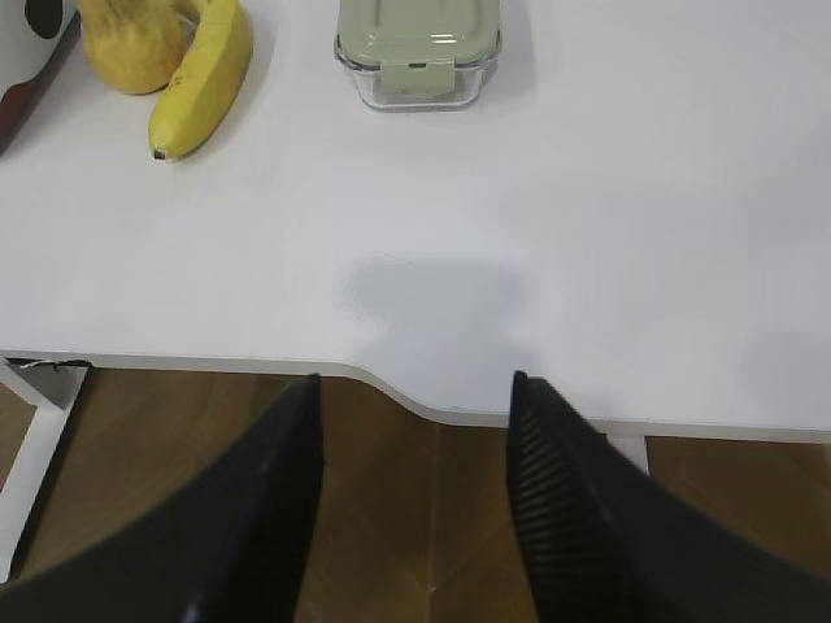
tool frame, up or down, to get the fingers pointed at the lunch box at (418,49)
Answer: up
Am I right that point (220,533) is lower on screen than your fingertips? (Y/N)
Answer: Y
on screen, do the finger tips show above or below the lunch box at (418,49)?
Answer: below
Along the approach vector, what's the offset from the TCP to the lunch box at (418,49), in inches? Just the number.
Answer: 12.5
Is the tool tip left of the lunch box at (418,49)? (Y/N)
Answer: Y
